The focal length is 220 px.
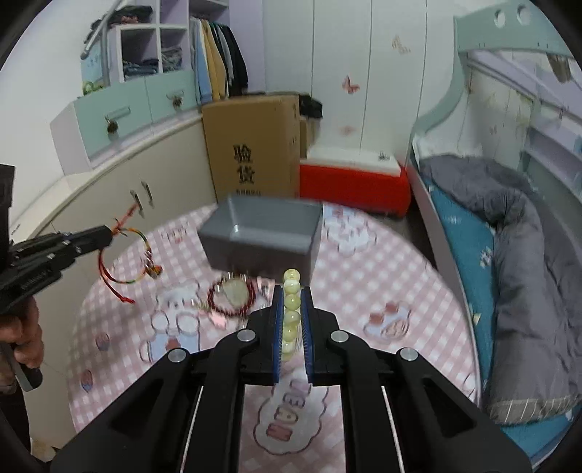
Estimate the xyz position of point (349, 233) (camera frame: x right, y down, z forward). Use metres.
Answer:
(0.093, -0.006, 0.349)

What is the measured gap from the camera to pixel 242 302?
25.8 cm

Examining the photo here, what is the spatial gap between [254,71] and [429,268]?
163.4 cm

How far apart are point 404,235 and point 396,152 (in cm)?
64.4

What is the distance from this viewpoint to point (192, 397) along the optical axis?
0.167ft

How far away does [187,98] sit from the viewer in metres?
0.955

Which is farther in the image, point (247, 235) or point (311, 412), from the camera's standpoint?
point (247, 235)

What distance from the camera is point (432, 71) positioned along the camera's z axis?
100.0 cm

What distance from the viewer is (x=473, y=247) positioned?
0.701 m

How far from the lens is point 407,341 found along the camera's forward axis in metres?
0.211

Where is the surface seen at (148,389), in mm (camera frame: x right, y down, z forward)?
(-39, 42, 42)

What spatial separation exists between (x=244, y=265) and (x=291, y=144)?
965 millimetres

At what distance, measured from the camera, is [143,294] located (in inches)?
10.44

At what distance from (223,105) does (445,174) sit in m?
1.254

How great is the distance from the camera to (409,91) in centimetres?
117.3

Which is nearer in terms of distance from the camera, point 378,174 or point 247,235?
point 247,235

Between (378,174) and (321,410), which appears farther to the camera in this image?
(378,174)
